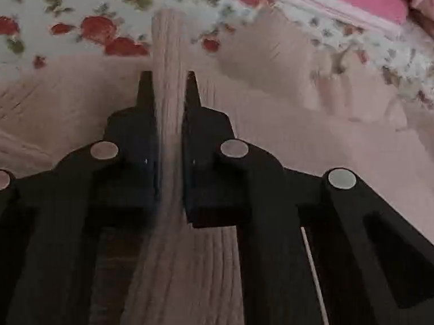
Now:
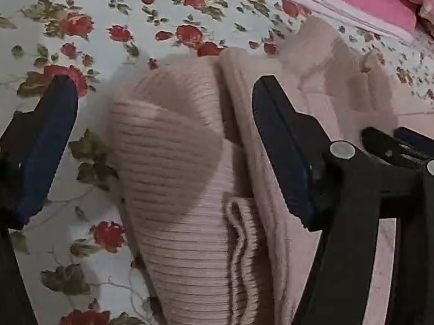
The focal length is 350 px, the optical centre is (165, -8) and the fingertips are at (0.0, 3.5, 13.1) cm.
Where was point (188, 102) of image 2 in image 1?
[60, 113]
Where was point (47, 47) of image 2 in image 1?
out of view
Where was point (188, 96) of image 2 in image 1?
[63, 105]
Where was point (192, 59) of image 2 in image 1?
[91, 58]
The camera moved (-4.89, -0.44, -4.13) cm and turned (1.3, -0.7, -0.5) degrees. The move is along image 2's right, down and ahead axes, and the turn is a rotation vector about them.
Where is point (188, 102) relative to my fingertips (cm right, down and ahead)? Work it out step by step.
In image 1: (60, 113)
Lens distortion: significant, but it mostly cancels in the depth
With the camera's turn undone = (60, 113) rotated by (-1.3, 0.7, 0.5) degrees = (63, 121)
Shift in x = 63 - 188 = -125 px
Pixels from centre = 63 - 165 = -102 px
Depth = (focal length * move right - pixels from centre * move ahead) / shift = (350 * (-4.89) - (-102) * (-4.13)) / (-125) = (-1711.5 - 421.26) / (-125) = -2132.76 / (-125) = 17.1 cm
Right of the camera ~ 1.2 cm
Down from the camera ~ 5.6 cm
From the fingertips = (right, down, depth) - fingertips = (1.2, 5.6, 17.1) - (0.0, 3.5, 13.1) = (1.2, 2.1, 4.0) cm
Is that point where the fingertips would close? no
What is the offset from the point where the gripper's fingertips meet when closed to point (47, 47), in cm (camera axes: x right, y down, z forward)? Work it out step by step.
In image 1: out of view, so can't triangulate
Depth by eye ~ 16.3 cm
Right of the camera ~ -5.8 cm
Down from the camera ~ 2.7 cm
From the fingertips = (right, down, depth) - fingertips = (-5.8, 2.7, 16.3) - (0.0, 3.5, 13.1) = (-5.8, -0.8, 3.2) cm
Is that point where the fingertips would close? no
